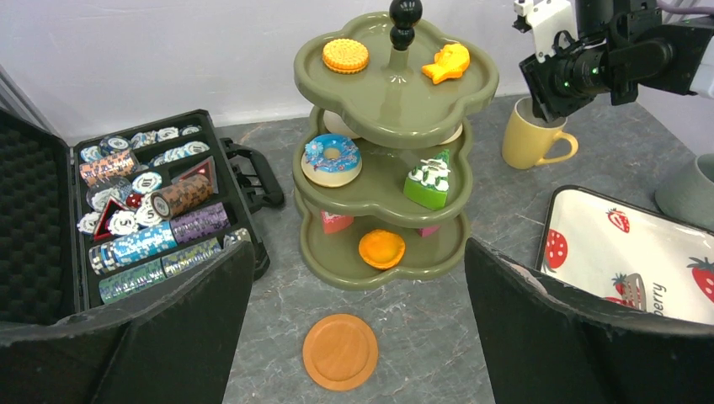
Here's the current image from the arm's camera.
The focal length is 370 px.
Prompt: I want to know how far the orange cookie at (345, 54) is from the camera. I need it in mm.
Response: I'd say 368 millimeters.

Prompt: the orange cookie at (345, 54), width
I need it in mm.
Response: It's about 46 millimeters across.

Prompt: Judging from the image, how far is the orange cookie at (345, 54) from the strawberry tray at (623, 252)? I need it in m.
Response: I get 0.485 meters.

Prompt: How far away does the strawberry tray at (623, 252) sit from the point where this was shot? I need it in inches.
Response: Somewhere near 20.8 inches.

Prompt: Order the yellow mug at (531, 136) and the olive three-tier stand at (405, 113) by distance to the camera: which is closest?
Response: Looks like the olive three-tier stand.

